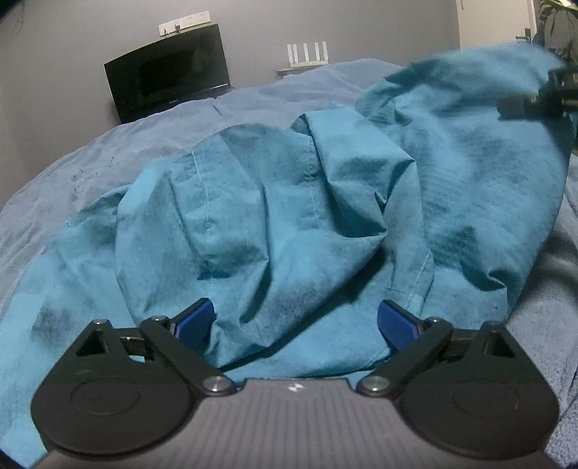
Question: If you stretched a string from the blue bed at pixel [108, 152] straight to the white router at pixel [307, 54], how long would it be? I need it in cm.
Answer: The distance is about 167.5 cm.

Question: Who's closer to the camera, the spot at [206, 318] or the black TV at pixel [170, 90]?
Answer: That would be the spot at [206, 318].

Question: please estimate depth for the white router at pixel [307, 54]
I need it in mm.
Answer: Looks like 1652 mm.

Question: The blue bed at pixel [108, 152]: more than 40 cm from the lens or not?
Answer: Yes.

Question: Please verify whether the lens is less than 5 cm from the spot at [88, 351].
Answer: No.

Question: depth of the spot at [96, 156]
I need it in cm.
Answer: Close to 61.2 cm.

